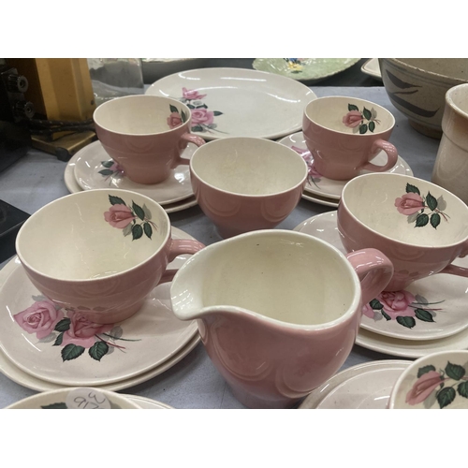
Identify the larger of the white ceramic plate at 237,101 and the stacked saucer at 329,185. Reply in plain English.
Probably the white ceramic plate.

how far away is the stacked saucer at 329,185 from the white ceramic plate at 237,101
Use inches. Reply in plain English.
I get 8.7 in.

